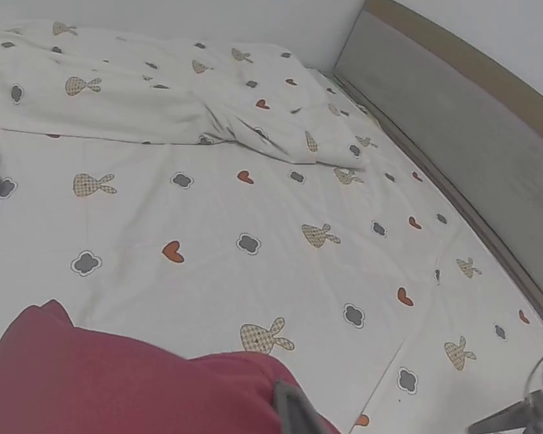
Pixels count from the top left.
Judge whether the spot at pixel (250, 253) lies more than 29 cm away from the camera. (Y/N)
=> Y
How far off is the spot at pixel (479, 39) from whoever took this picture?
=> 101.9 cm
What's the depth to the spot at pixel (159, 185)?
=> 63.6 cm
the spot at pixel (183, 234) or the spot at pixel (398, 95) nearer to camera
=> The spot at pixel (183, 234)
